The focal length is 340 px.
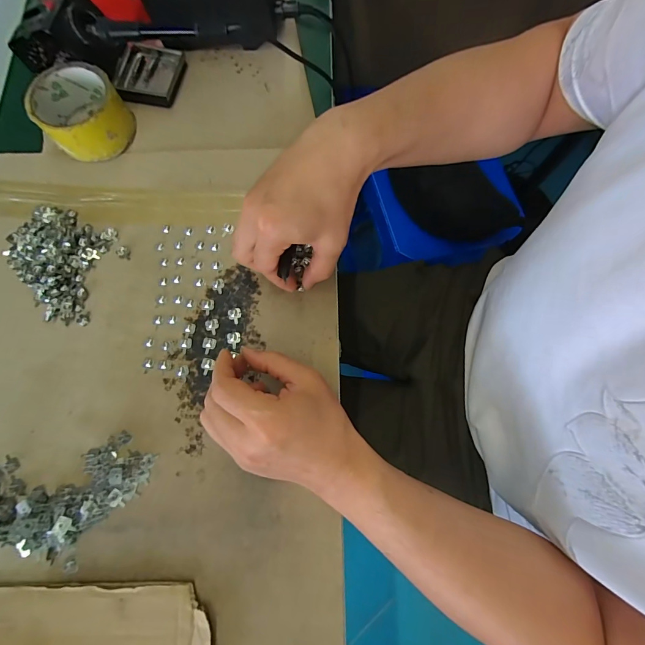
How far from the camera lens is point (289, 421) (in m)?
0.243

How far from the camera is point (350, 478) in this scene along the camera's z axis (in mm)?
262

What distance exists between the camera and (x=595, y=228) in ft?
0.796

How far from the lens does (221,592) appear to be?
0.288 meters

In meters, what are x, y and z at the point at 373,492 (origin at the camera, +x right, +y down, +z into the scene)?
(0.038, 0.128, 0.258)

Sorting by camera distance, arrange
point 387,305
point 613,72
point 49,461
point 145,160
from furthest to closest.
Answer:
point 387,305 → point 145,160 → point 49,461 → point 613,72

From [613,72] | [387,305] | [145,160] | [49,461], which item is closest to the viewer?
[613,72]

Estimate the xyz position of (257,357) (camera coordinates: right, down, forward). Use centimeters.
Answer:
(-5.6, 3.0, 29.4)

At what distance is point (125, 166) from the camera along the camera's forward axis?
0.387 metres

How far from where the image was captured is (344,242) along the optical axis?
0.976 feet

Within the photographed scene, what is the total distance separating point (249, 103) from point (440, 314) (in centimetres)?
35.1

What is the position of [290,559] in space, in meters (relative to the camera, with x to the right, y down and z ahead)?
(-0.027, 0.203, 0.294)

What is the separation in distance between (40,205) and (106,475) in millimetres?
294

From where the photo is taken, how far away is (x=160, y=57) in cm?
41.3

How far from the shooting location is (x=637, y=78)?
0.234 m

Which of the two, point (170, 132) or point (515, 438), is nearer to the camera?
point (515, 438)

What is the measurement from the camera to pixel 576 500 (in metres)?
0.268

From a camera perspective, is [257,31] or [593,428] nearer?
[593,428]

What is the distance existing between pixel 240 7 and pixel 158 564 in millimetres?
576

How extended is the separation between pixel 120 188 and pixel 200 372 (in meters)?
0.229

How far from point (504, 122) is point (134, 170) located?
1.264 ft

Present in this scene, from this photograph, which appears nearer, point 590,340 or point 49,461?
point 590,340

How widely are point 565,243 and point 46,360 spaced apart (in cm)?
47.0
